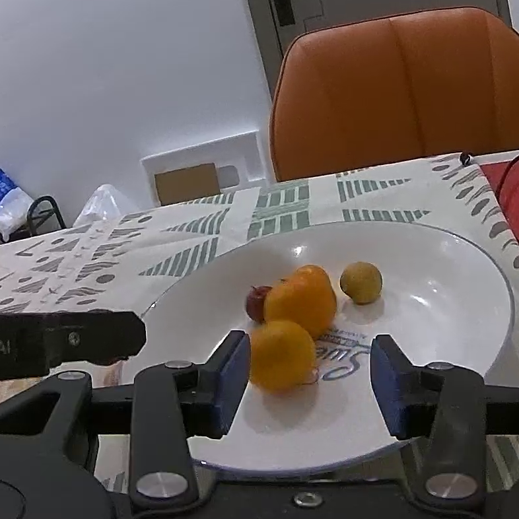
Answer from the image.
To move the white plate at (446, 303) onto the spot where the yellow-green fruit at (361, 279) is, which way and how far in camera left/right, up/down and forward/back?

45 mm to the left / 11 mm up / 26 mm forward

If you use the smaller orange at (280, 348) as a reference, is the white plate at (446, 303) on the left or the right in the photo?

right

Is the yellow-green fruit at (361, 279) too wide to go between the gripper's fingers at their full opening of 50 mm? (Y/N)

N

